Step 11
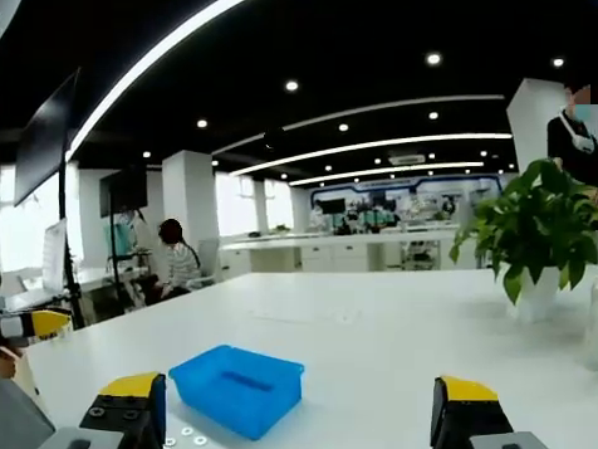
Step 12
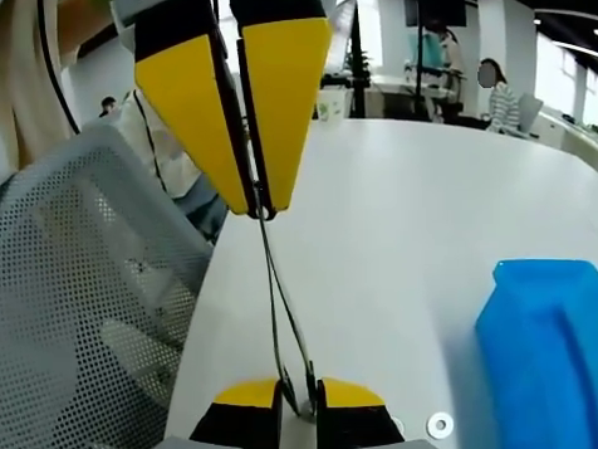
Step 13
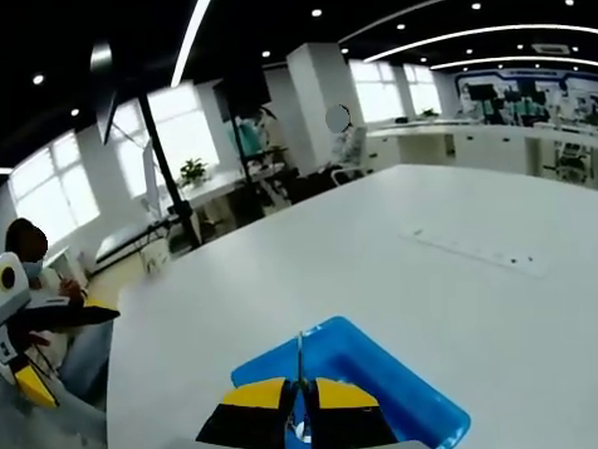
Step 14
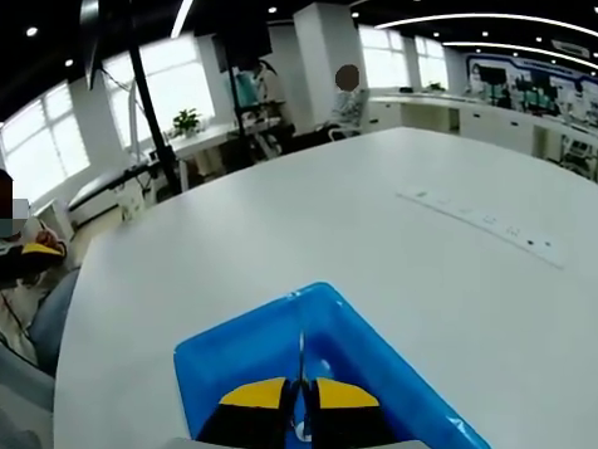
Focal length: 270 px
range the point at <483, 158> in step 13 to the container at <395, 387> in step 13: 101 in.
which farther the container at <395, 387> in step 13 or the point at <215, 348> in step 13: The point at <215, 348> in step 13.
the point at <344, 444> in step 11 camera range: 9 in.
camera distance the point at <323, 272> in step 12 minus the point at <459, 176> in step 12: -5 in.
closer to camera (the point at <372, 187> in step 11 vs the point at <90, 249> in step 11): The point at <90, 249> in step 11.
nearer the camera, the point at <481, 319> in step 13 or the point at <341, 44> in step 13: The point at <481, 319> in step 13.
